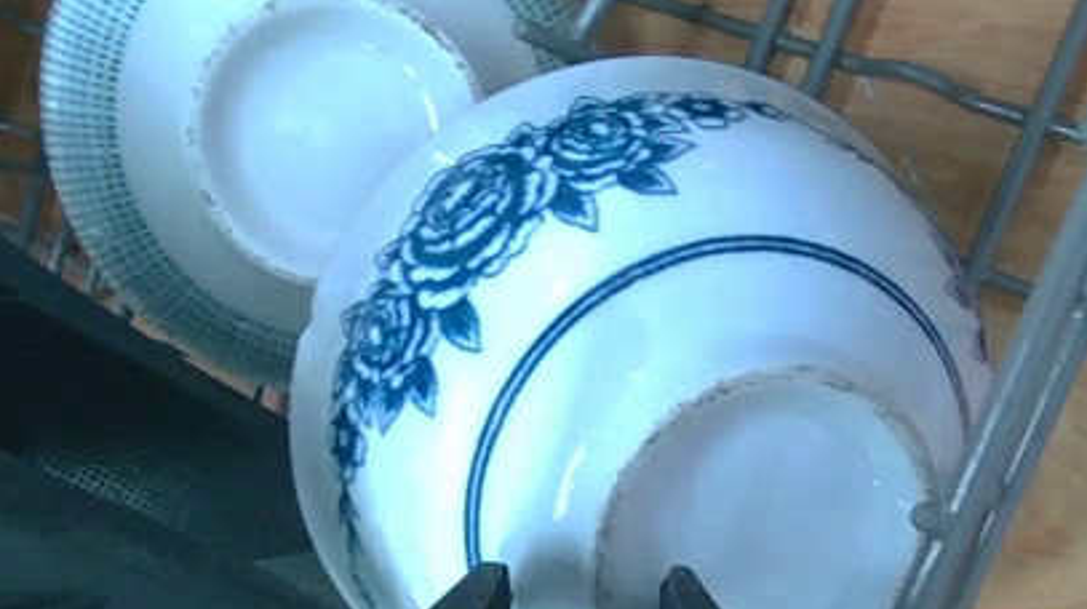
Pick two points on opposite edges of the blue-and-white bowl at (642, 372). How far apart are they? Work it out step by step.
Real span ≈ 9.3 cm
Opposite edges: (332, 261), (915, 528)
Span in the image = √((915 - 332)² + (528 - 261)²) = 641 px
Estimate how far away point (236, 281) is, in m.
0.20
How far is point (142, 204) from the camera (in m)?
0.19
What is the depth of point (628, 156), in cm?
15.4
